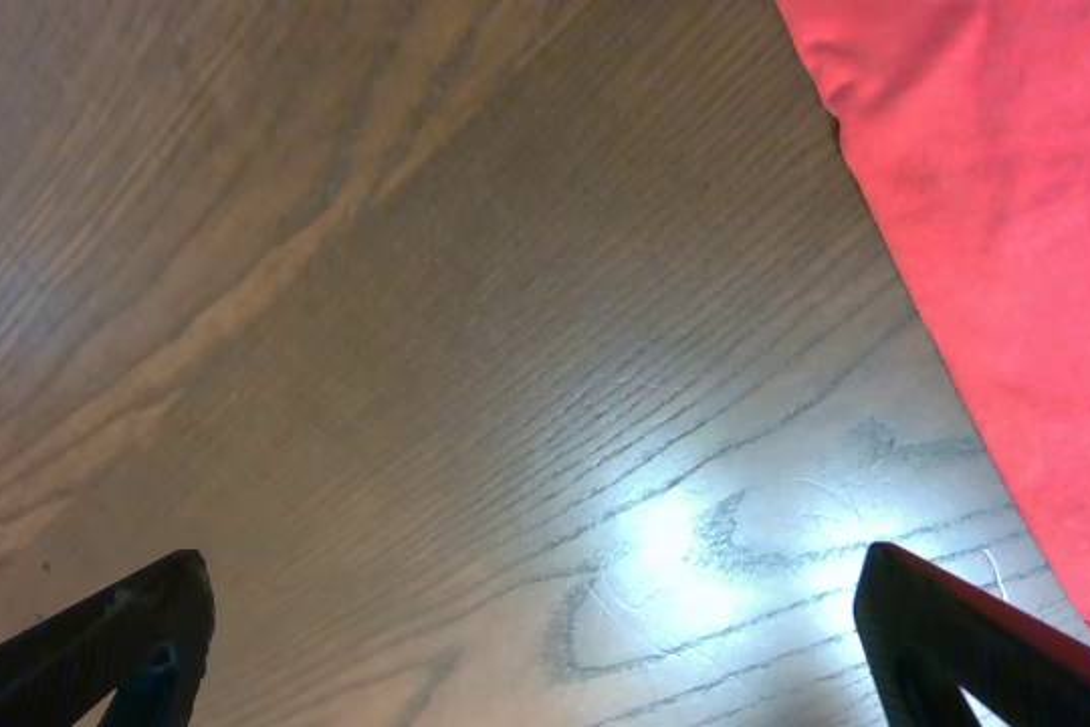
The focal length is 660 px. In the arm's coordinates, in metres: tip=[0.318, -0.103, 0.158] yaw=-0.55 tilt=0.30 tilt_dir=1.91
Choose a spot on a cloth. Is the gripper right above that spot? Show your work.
Cloth: pixel (1004, 101)
Spot straight below the gripper: (632, 348)
Gap right in the image ≈ 0.112 m
Gap up in the image ≈ 0.086 m
Image right, in the arm's axes = (cos(yaw), sin(yaw)) = (cos(-0.55), sin(-0.55)) = (0.853, -0.523)
Image up, in the arm's axes = (-sin(yaw), cos(yaw)) = (0.523, 0.853)
Move = gap right · image right + gap up · image up = 0.112 · (0.853, -0.523) + 0.086 · (0.523, 0.853) = (0.141, 0.015) m
Goal = tip + move = (0.318, -0.103) + (0.141, 0.015) = (0.459, -0.088) m
Length of the move = √(0.141² + 0.015²) = 0.142 m
Lined up (within 0.02 m)? 0.142 ≥ 0.02, so no
